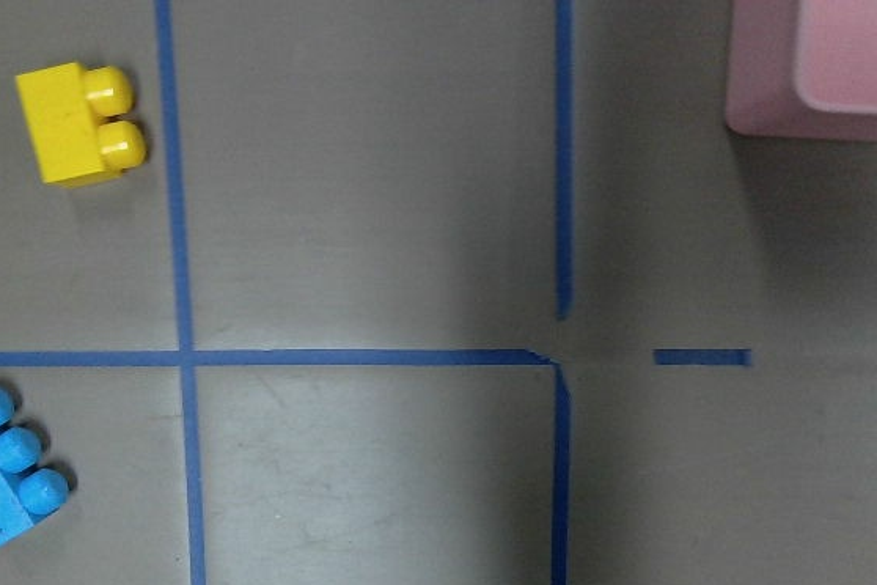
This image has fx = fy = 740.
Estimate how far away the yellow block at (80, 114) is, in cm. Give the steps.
Real size: about 6.7 cm
Endpoints: (68, 63), (96, 182)
Apparent size = sqrt((96 - 68)^2 + (182 - 63)^2) = 122 px
Distance from the camera = focal length * real size / apparent size = 740 * 6.7 / 122 = 40.6 cm
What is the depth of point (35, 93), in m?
0.42
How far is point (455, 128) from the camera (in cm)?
43.7
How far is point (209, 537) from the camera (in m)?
0.49
